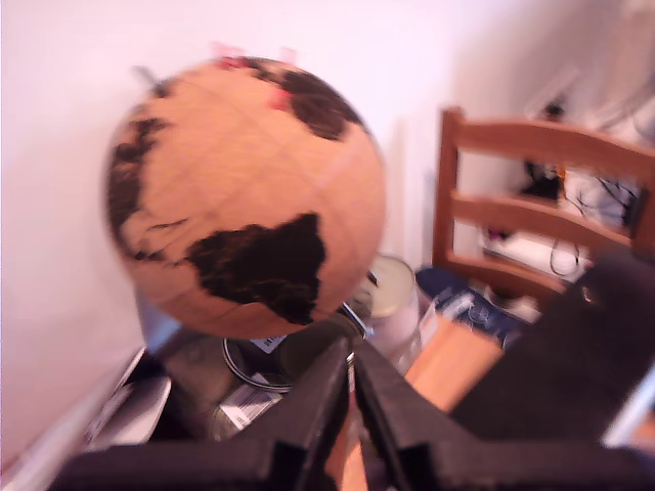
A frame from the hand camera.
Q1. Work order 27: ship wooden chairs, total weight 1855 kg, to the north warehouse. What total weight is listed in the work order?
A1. 1855 kg

Q2. what depth is point (171, 180) at
A2. 30.8cm.

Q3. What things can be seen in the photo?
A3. A globe, a wooden chair, some cables, a can-like container and dark gripper fingers are in view.

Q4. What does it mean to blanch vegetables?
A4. boil them briefly, then cool them quickly

Q5. Out of point (316, 384) and the globe at (247, 195), which is closer in?
A5. Point (316, 384).

Q6. Between point (180, 467) and point (213, 304), which is at greater depth?
A6. Point (213, 304).

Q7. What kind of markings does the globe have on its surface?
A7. It has dark, irregular patches shaped like land masses on a tan background.

Q8. Check: point (123, 175) nearer than 50cm to camera? Yes or no?
A8. Yes.

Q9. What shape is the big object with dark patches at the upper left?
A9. round, like a ball

